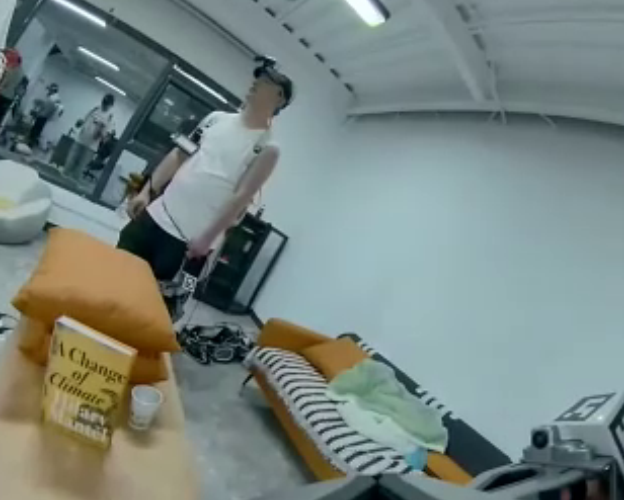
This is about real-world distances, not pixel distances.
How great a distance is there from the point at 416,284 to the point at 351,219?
3.389 ft

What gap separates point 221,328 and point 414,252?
61.23 inches

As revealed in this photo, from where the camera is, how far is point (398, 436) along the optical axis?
1.175m

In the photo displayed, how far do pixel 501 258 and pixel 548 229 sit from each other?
31.7 cm

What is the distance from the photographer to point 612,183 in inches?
49.92

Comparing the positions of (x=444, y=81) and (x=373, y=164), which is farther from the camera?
(x=373, y=164)

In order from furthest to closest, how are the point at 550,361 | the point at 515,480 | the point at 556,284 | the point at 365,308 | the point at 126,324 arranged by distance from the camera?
1. the point at 365,308
2. the point at 556,284
3. the point at 550,361
4. the point at 126,324
5. the point at 515,480

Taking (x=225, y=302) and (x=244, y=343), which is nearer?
(x=244, y=343)

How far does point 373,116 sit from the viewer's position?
3369 millimetres

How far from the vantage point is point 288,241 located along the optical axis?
3.410 meters

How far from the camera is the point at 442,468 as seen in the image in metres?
1.019

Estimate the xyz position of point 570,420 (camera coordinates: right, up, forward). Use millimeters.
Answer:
(218, -135, 173)

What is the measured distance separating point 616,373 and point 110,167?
4.094 m

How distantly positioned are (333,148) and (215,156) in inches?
96.44

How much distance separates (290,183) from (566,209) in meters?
2.657

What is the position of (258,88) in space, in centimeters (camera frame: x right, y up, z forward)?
(-26.4, 76.4, 145.7)

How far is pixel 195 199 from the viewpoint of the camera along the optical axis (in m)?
1.378

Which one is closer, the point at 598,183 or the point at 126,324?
the point at 126,324

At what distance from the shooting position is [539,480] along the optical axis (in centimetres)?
13.5

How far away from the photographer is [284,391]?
4.717 ft

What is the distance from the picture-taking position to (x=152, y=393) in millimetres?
655

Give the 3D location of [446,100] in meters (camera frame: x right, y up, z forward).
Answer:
(1.112, 1.379, 2.534)

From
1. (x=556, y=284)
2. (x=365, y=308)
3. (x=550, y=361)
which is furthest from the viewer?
(x=365, y=308)
